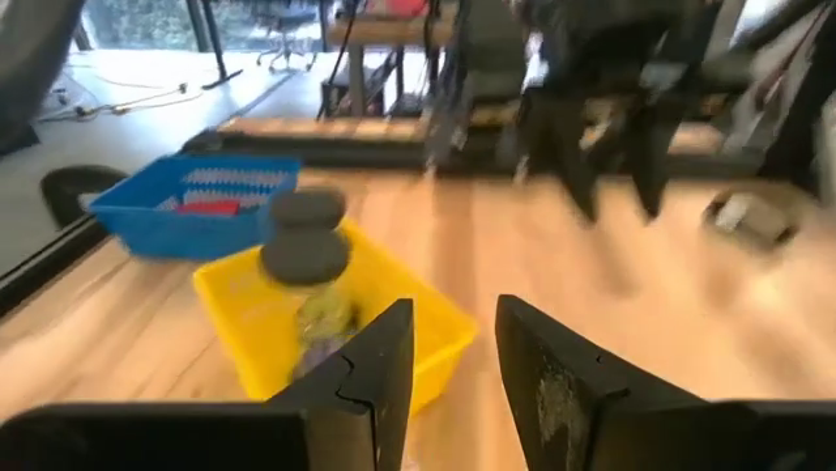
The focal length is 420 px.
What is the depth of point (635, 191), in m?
0.278
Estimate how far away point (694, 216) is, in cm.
43.8
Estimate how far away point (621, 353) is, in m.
0.288
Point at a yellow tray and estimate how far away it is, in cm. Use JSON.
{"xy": [248, 305], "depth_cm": 29.1}
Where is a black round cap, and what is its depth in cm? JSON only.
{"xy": [303, 255], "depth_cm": 21.0}
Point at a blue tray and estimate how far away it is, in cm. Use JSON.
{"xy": [161, 233], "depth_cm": 35.9}
